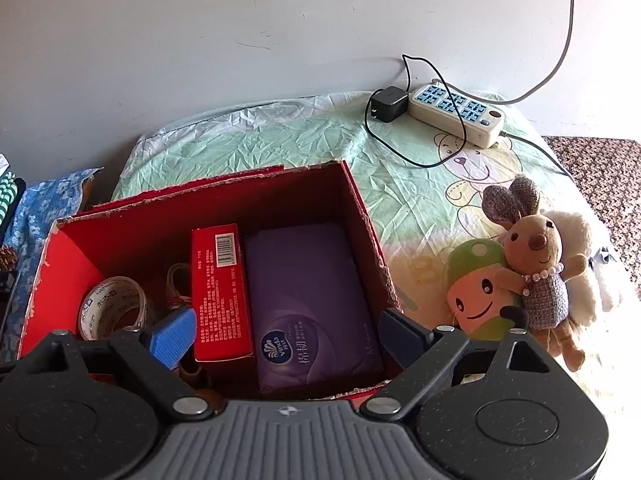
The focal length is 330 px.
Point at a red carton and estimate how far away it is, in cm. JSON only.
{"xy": [222, 292], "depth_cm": 26.0}
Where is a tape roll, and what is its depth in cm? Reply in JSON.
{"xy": [114, 310], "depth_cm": 33.1}
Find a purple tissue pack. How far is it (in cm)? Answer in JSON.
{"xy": [309, 300], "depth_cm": 26.4}
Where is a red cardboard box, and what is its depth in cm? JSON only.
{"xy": [360, 203], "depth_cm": 24.7}
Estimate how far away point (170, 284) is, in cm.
31.7
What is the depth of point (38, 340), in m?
0.211
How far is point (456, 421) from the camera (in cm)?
4.8
